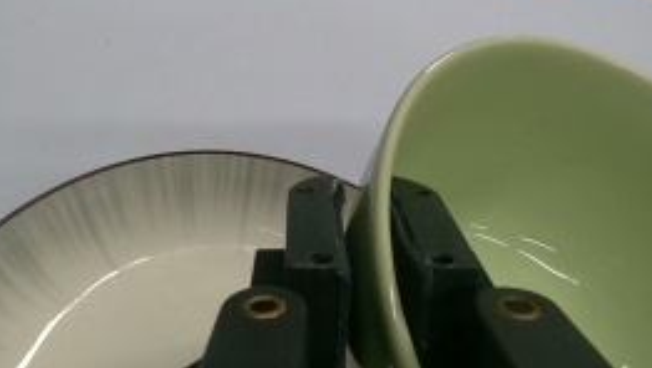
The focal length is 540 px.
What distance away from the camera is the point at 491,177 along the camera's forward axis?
140 millimetres

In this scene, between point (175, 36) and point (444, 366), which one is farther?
point (175, 36)

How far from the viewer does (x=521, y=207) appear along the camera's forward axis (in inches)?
5.70

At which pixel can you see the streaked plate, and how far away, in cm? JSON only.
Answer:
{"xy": [100, 254], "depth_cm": 17.1}

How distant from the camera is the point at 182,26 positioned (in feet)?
0.885

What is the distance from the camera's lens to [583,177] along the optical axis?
0.449 feet

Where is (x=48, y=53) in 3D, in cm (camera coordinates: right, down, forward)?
(-12.1, -5.7, 23.0)

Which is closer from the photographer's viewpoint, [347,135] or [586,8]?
[347,135]

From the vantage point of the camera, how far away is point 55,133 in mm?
206

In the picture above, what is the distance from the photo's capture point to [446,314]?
0.222ft

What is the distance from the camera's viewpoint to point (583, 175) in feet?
0.447

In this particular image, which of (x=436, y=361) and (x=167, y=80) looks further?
(x=167, y=80)

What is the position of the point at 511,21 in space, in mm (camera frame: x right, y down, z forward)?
(130, -115, 386)

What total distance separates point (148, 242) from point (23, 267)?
3.9cm

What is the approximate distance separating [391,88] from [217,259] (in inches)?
5.93

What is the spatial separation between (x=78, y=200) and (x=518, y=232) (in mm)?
131

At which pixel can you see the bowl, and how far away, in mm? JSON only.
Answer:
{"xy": [600, 220], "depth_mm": 140}

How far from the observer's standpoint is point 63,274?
16.3 cm

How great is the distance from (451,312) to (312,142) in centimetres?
18.5
